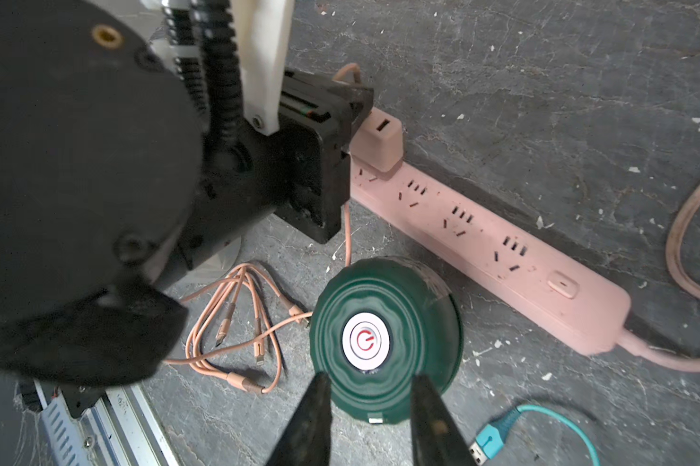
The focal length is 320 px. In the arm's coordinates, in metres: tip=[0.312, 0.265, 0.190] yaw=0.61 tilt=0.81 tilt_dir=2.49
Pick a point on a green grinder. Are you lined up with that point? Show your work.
Green grinder: pixel (407, 309)
Where the gripper would land if it went straight down: (416, 357)
Offset right in the image ≈ -0.004 m
Offset up in the image ≈ 0.021 m
Image right, in the arm's axes = (cos(yaw), sin(yaw)) = (cos(0.61), sin(0.61)) = (0.820, 0.573)
Image up, in the arm's axes = (-sin(yaw), cos(yaw)) = (-0.573, 0.820)
Move = offset right × image right + offset up × image up = -0.004 × (0.820, 0.573) + 0.021 × (-0.573, 0.820) = (-0.015, 0.015) m
New position = tip + move = (0.312, 0.265) + (-0.015, 0.015) = (0.297, 0.280) m
Length of the move = √((-0.015)² + 0.015²) = 0.021 m
Lined up (within 0.02 m)? 0.021 ≥ 0.02, so no
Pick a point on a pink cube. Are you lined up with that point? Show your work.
Pink cube: pixel (380, 137)
Where the gripper would land if it went straight down: (416, 357)
Offset right in the image ≈ -0.028 m
Offset up in the image ≈ 0.132 m
Image right, in the arm's axes = (cos(yaw), sin(yaw)) = (cos(0.61), sin(0.61)) = (0.820, 0.573)
Image up, in the arm's axes = (-sin(yaw), cos(yaw)) = (-0.573, 0.820)
Move = offset right × image right + offset up × image up = -0.028 × (0.820, 0.573) + 0.132 × (-0.573, 0.820) = (-0.099, 0.092) m
New position = tip + move = (0.312, 0.265) + (-0.099, 0.092) = (0.213, 0.357) m
Length of the move = √((-0.099)² + 0.092²) = 0.135 m
Lined up (within 0.02 m)? 0.135 ≥ 0.02, so no
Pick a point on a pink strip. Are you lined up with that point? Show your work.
Pink strip: pixel (502, 245)
Where the gripper would land if it went straight down: (416, 357)
Offset right in the image ≈ 0.049 m
Offset up in the image ≈ 0.061 m
Image right, in the arm's axes = (cos(yaw), sin(yaw)) = (cos(0.61), sin(0.61)) = (0.820, 0.573)
Image up, in the arm's axes = (-sin(yaw), cos(yaw)) = (-0.573, 0.820)
Move = offset right × image right + offset up × image up = 0.049 × (0.820, 0.573) + 0.061 × (-0.573, 0.820) = (0.005, 0.078) m
New position = tip + move = (0.312, 0.265) + (0.005, 0.078) = (0.317, 0.343) m
Length of the move = √(0.005² + 0.078²) = 0.078 m
Lined up (within 0.02 m)? 0.078 ≥ 0.02, so no
